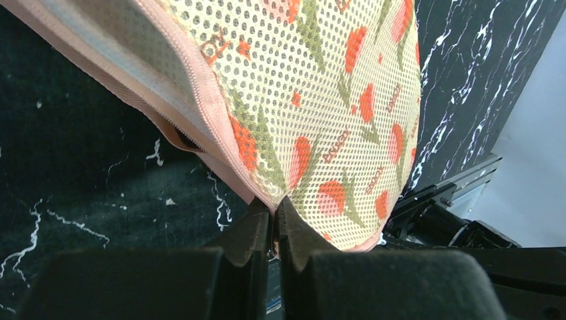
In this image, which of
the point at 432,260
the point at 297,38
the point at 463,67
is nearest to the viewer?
the point at 432,260

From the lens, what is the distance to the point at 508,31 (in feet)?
1.135

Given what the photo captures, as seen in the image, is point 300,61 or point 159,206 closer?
point 300,61

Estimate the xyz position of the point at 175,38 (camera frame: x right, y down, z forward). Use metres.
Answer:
(-0.033, -0.041, 0.093)

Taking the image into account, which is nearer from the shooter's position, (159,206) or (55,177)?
(55,177)

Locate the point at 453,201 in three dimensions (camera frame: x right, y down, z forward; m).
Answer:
(0.329, 0.071, 0.535)

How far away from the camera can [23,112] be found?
11.5cm

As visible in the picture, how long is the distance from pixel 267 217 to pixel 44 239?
11.8cm

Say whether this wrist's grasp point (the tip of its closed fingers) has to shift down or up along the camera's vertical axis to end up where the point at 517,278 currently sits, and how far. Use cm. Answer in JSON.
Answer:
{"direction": "down", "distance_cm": 5.6}

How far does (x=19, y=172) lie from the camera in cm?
12.4

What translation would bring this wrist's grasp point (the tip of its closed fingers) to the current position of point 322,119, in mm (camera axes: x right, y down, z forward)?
(26, -41, 2)

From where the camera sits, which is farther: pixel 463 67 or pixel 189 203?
pixel 463 67

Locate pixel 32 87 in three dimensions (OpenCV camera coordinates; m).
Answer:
(-0.098, -0.030, 0.113)

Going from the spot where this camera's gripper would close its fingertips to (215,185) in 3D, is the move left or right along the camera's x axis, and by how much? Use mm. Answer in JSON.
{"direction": "left", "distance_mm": 39}

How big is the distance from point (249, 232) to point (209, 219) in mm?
118

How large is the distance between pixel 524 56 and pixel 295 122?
472 mm

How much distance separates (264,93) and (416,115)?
14.9cm

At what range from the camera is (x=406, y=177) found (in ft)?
0.749

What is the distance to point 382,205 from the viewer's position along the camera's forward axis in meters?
0.210

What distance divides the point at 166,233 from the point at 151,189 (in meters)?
0.037

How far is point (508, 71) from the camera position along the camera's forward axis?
40.9 cm

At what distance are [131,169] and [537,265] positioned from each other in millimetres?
251

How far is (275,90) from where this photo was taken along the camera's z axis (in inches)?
5.00

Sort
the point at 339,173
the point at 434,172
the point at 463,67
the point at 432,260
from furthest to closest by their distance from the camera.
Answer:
1. the point at 434,172
2. the point at 463,67
3. the point at 339,173
4. the point at 432,260

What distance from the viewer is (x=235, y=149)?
0.382 ft

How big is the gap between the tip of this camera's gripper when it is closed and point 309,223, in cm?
2.8

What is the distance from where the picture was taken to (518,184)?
0.573 metres
